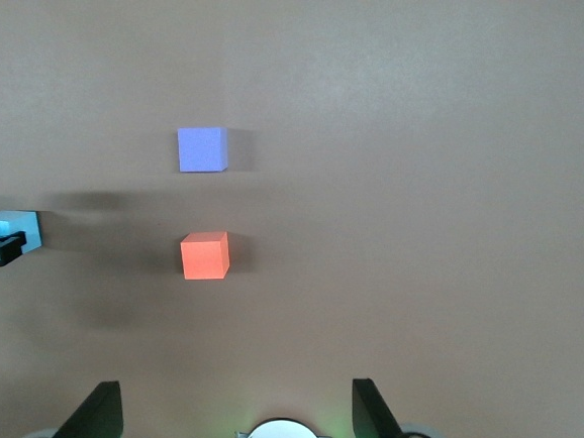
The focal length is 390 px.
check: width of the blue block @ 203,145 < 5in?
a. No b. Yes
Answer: b
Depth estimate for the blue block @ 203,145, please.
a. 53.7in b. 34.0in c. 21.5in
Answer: c
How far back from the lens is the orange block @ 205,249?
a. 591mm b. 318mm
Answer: a
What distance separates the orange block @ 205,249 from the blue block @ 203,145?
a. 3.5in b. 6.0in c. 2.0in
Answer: b
